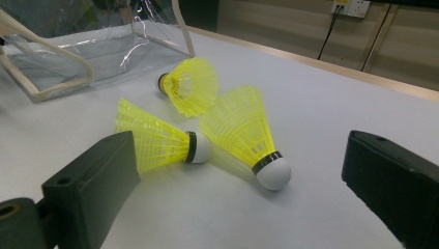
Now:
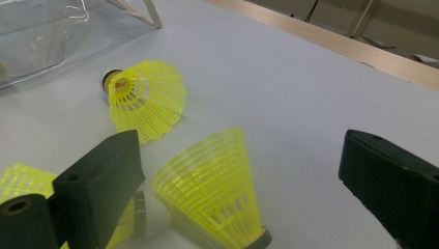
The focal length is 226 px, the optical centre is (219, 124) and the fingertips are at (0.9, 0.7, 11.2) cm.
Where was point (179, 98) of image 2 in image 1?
[213, 90]
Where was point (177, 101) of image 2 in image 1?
[211, 93]
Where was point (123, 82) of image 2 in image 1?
[172, 82]
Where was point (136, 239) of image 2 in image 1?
[187, 163]
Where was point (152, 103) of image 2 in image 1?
[192, 96]
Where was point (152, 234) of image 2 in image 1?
[198, 161]
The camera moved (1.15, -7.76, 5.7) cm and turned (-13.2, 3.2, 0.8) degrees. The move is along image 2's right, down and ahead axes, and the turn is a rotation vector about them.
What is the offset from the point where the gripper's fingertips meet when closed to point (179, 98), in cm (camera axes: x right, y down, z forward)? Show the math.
Same point in image 1: (213, 90)
Lens distortion: small
With the camera's turn undone = (213, 90) rotated by (13.2, -3.2, -0.8) degrees = (199, 34)
Parallax in y = 34 - 98 = -64 px
Pixels from centre = 34 - 124 = -90 px
Depth = (focal length * move down - pixels from centre * move ahead) / parallax = (226 * (-7.76) - (-90) * 5.7) / (-64) = (-1753.76 - (-513)) / (-64) = -1240.76 / (-64) = 19.4 cm
Right of the camera = (x - centre x) * depth / focal length = (179 - 219) * 19.4 / 226 = -3.4 cm
Down from the camera = (y - centre y) * depth / focal length = (98 - 124) * 19.4 / 226 = -2.2 cm
From the fingertips = (right, down, depth) - fingertips = (-3.4, -2.2, 19.4) - (0.9, 0.7, 11.2) = (-4.3, -2.9, 8.2) cm
Between the fingers? no
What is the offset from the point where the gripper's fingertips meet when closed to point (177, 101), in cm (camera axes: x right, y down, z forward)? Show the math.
Same point in image 1: (211, 93)
Lens distortion: small
With the camera's turn undone = (211, 93) rotated by (13.2, -3.2, -0.8) degrees = (197, 37)
Parallax in y = 37 - 101 = -64 px
Pixels from centre = 37 - 124 = -87 px
Depth = (focal length * move down - pixels from centre * move ahead) / parallax = (226 * (-7.76) - (-87) * 5.7) / (-64) = (-1753.76 - (-495.9)) / (-64) = -1257.86 / (-64) = 19.7 cm
Right of the camera = (x - centre x) * depth / focal length = (177 - 219) * 19.7 / 226 = -3.7 cm
Down from the camera = (y - centre y) * depth / focal length = (101 - 124) * 19.7 / 226 = -2.0 cm
From the fingertips = (right, down, depth) - fingertips = (-3.7, -2.0, 19.7) - (0.9, 0.7, 11.2) = (-4.6, -2.7, 8.5) cm
Between the fingers? no
